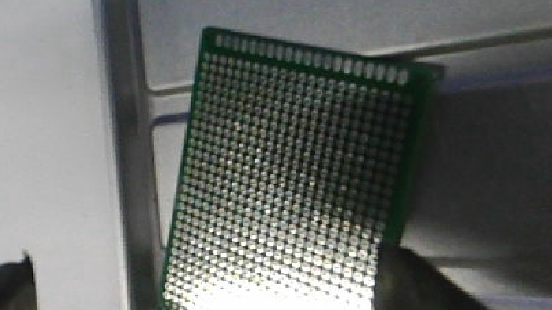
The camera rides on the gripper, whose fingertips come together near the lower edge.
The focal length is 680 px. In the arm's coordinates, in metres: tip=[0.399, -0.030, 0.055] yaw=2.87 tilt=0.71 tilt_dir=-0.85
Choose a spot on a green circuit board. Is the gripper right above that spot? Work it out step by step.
Green circuit board: pixel (300, 148)
Going straight down, the gripper lands at: (329, 258)
Offset right in the picture: about -0.007 m
Offset up in the picture: about 0.025 m
Picture right, in the arm's axes = (cos(yaw), sin(yaw)) = (cos(2.87), sin(2.87)) = (-0.963, 0.268)
Picture up, in the arm's axes = (-sin(yaw), cos(yaw)) = (-0.268, -0.963)
Move = offset right * picture right + offset up * picture up = -0.007 * (-0.963, 0.268) + 0.025 * (-0.268, -0.963) = (0.000, -0.026) m
Goal = tip + move = (0.399, -0.030) + (0.000, -0.026) = (0.399, -0.056) m
Distance to move = sqrt(0.000^2 + (-0.026)^2) = 0.026 m
Lined up (within 0.02 m)? 0.026 >= 0.02, so no
